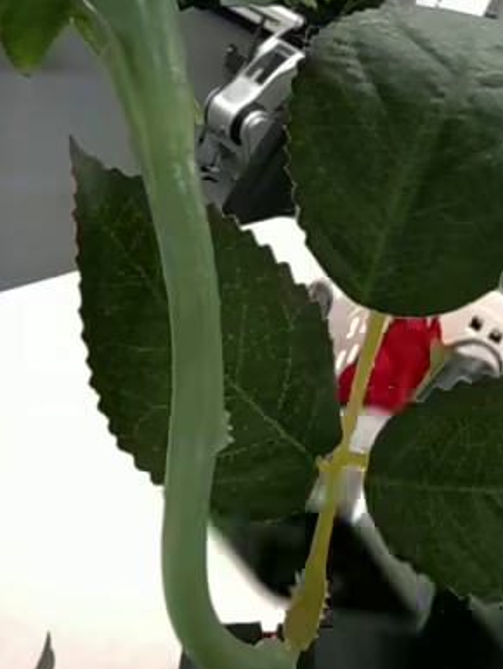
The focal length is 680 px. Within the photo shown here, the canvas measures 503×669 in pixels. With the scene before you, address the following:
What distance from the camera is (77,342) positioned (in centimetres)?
60.2

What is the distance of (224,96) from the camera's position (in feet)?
6.724

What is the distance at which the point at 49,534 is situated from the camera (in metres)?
0.441

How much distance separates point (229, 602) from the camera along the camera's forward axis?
17.19 inches

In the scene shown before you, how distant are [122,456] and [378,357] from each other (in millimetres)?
240

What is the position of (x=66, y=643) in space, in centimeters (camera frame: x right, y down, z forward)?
(-10.3, 17.3, 38.8)

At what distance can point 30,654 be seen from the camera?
37.8cm

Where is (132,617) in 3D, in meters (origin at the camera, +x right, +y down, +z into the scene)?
(-0.071, 0.169, 0.415)

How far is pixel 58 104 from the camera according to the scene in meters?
3.207

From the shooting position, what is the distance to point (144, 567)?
17.50 inches

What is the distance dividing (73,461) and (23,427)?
0.155 ft

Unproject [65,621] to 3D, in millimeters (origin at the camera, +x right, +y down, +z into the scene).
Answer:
(-107, 164, 399)

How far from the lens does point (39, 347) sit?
57.9 centimetres

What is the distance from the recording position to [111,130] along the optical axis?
10.420 ft
